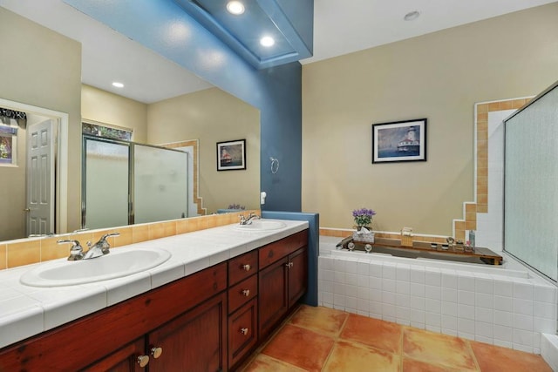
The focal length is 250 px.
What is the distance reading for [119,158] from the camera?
1.41 meters

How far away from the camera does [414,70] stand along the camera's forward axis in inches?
109

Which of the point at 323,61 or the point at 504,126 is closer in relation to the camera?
the point at 504,126

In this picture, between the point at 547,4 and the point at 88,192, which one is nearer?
the point at 88,192

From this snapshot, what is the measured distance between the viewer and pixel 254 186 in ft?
7.91

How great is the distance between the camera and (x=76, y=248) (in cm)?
108

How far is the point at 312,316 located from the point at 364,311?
18.0 inches

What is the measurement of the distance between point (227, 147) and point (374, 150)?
5.71ft

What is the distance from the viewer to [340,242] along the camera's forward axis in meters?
2.68

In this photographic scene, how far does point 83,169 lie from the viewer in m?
1.21

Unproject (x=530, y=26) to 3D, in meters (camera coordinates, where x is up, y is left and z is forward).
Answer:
(1.47, -2.32, 2.32)

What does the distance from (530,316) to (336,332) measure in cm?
132

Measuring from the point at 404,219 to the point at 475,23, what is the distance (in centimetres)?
208

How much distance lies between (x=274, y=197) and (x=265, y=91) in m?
1.11

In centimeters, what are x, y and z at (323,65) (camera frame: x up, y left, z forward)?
(154, -57, 322)

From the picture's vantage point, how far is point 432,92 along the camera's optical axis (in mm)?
2680

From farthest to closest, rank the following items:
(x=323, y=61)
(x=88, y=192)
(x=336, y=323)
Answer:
(x=323, y=61) > (x=336, y=323) > (x=88, y=192)

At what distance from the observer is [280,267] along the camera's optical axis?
1.86 meters

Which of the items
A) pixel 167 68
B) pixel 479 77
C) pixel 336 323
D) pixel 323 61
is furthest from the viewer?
pixel 323 61

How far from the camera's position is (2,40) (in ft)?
3.13

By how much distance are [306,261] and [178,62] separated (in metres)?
1.93

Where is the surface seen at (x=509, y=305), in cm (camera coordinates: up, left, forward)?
(-84, -163, 178)
